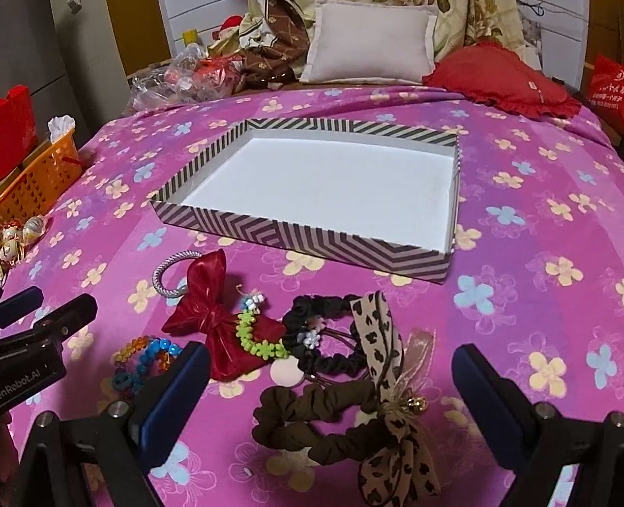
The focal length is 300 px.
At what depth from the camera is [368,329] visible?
6.93 inches

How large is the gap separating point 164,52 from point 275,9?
0.649m

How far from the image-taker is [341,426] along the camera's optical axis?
16.5 centimetres

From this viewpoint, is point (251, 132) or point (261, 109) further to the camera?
point (261, 109)

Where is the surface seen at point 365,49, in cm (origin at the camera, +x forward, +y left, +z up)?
(74.1, -14.9, 61.1)

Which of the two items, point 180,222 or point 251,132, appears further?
point 251,132

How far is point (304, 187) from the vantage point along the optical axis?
348 millimetres

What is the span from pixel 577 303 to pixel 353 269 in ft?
0.695

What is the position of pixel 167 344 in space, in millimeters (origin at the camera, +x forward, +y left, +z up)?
(209, 114, -71)

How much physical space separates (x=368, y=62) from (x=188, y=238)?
75.2cm

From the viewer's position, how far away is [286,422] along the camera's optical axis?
16.3 cm

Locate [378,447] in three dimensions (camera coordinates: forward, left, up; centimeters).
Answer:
(13.8, -3.5, -10.7)

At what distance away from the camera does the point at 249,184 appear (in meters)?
0.371

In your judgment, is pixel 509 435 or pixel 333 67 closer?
pixel 509 435

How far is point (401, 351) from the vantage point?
183 millimetres

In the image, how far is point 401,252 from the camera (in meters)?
0.219

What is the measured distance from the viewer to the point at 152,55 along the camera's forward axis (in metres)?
1.053

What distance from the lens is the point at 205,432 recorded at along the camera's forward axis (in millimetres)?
170

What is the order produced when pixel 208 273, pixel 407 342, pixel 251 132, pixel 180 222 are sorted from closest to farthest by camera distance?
pixel 407 342, pixel 208 273, pixel 180 222, pixel 251 132

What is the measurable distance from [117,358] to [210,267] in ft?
0.411

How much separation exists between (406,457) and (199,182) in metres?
0.391

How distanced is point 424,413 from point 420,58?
0.915 m

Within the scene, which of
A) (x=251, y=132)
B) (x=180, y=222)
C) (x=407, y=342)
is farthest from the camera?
(x=251, y=132)
